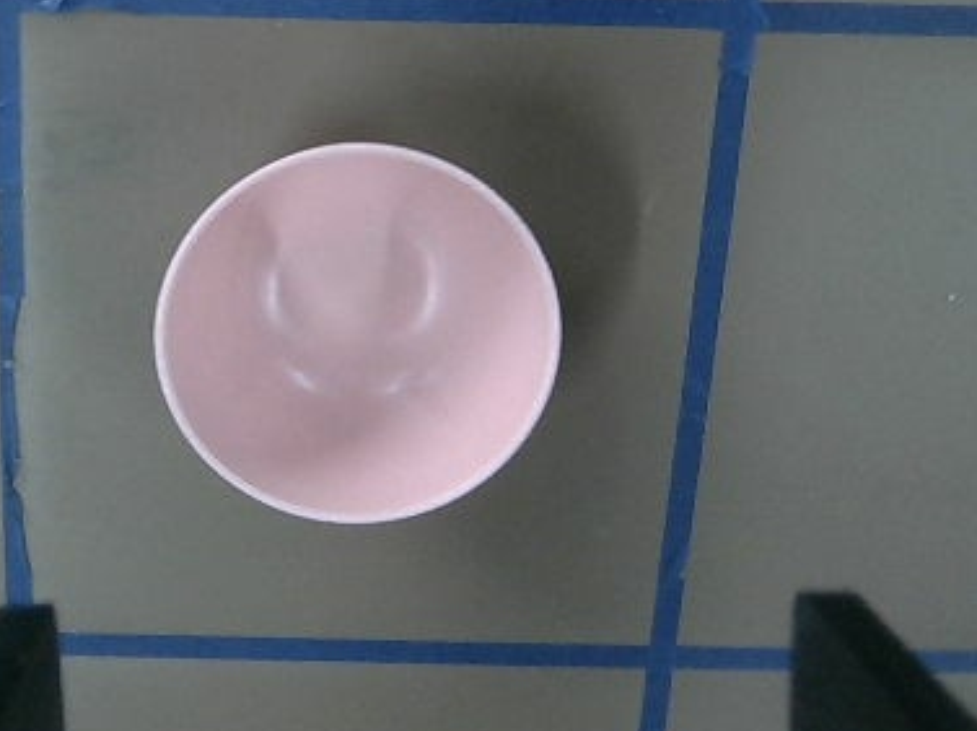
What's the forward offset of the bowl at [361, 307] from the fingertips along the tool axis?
Approximately 10 inches
